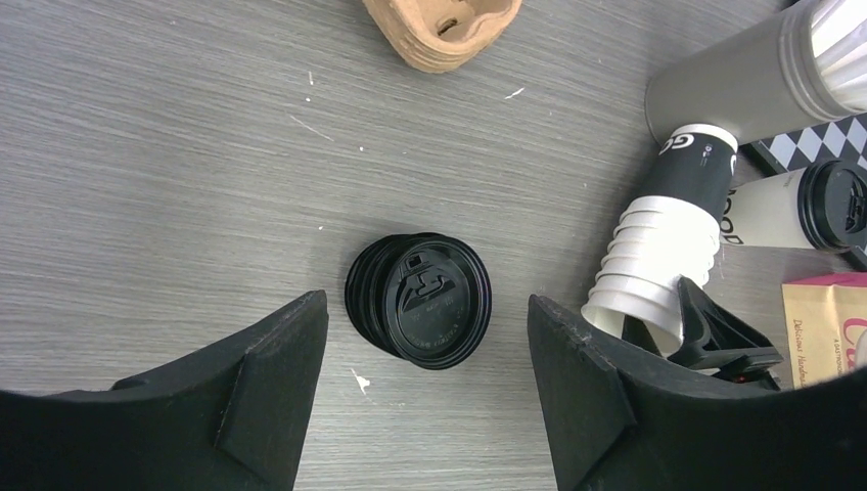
How far forward is the black lid at pixel 832,189, measured from the fingertips along where the gripper points? I need it in inches.

The gripper's remaining advance to be level with the black lid at pixel 832,189 is 8.2 in.

does the gripper need to shift right to line up with the cup at pixel 799,210
Write 1 for yes and 0 for no.

1

Which way should the end effector shift to line up with the black lid at pixel 832,189, left or right?

In this image, the black lid at pixel 832,189 sits on the gripper's right.

